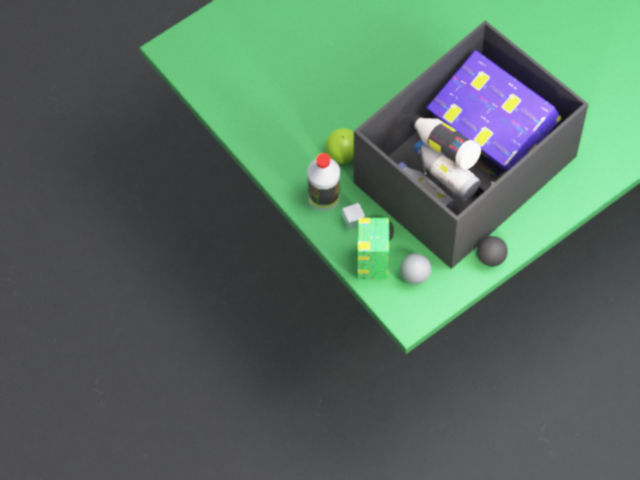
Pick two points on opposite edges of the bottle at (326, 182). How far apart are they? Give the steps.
Real span ≈ 6.6 cm
Edges: (308, 182), (339, 182)
Span in pixels = 339 - 308 = 31 px
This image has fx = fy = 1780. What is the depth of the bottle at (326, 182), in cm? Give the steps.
Depth = focal length × real span / span in pixels = 1780 × 6.6 / 31 = 379.0 cm
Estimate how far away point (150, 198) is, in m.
4.647
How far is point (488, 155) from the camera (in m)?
3.803
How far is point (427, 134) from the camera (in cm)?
374.9
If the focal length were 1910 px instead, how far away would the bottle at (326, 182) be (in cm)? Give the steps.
Depth = focal length × real span / span in pixels = 1910 × 6.6 / 31 = 406.6 cm
